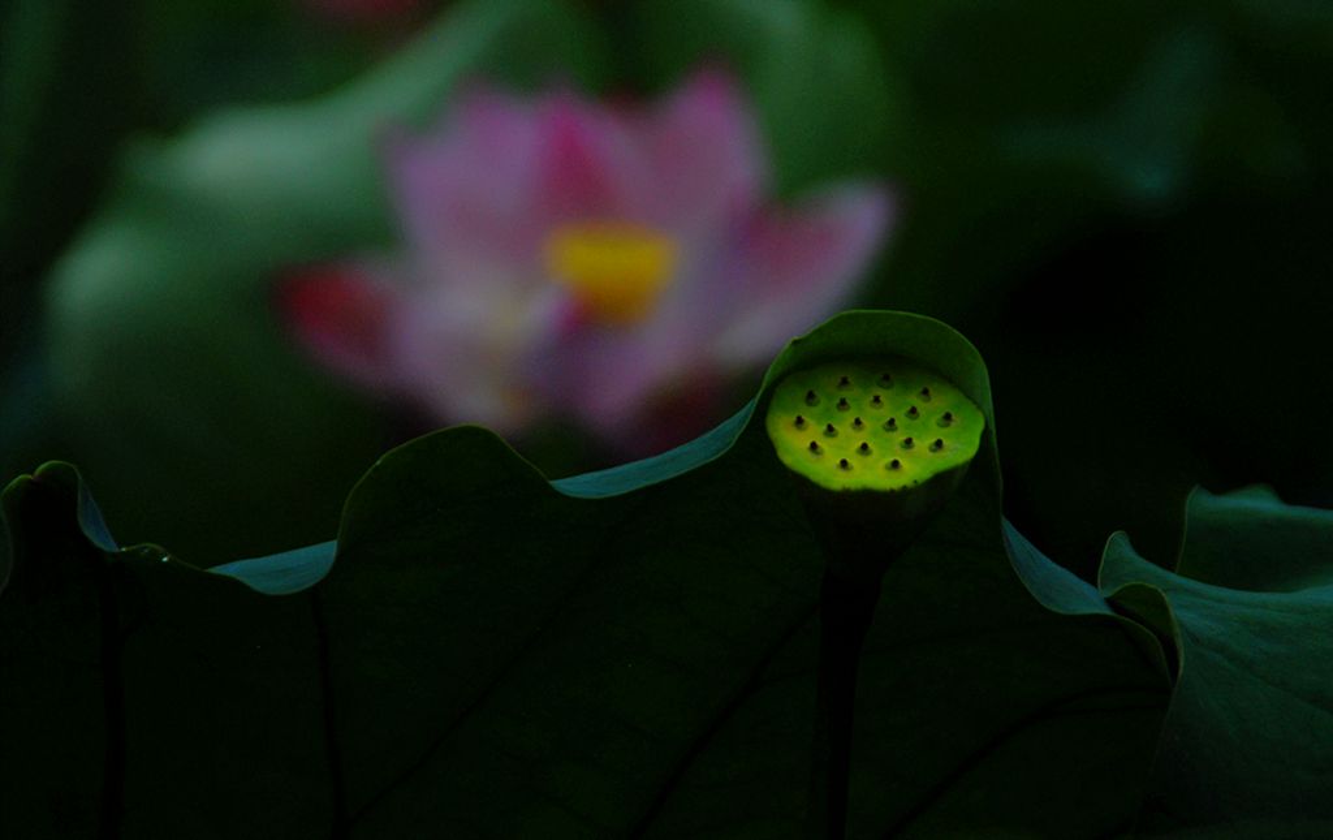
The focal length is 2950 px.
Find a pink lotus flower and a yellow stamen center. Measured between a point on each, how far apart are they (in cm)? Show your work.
Pink lotus flower: at (589, 265), depth ≈ 105.8 cm
Yellow stamen center: at (612, 267), depth ≈ 105.4 cm
Offset across the image ≈ 0.9 cm
Depth offset = 105.8 - 105.4 = 0.4 cm
Distance = √(offset across the image² + depth offset²) = √(0.9² + 0.4²) = 1.0 cm
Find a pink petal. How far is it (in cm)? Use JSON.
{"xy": [799, 270], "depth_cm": 103.6}
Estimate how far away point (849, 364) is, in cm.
54.4
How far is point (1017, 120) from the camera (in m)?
1.234
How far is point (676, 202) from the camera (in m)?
1.068
